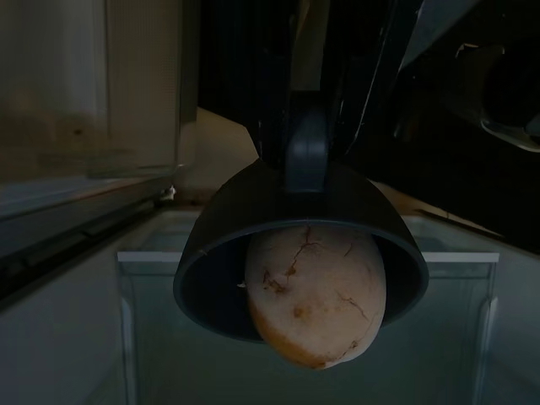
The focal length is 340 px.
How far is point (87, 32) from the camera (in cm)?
28.2
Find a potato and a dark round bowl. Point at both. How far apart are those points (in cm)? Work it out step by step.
Potato: at (315, 295), depth ≈ 9.5 cm
Dark round bowl: at (219, 232), depth ≈ 9.2 cm
Gap in the image plane ≈ 3.2 cm
Depth gap = 9.5 - 9.2 = 0.3 cm
Straight-line distance = sqrt(gap in the image plane^2 + depth gap^2) = sqrt(3.2^2 + 0.3^2) = 3.2 cm
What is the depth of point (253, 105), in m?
0.07
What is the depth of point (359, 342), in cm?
9.8
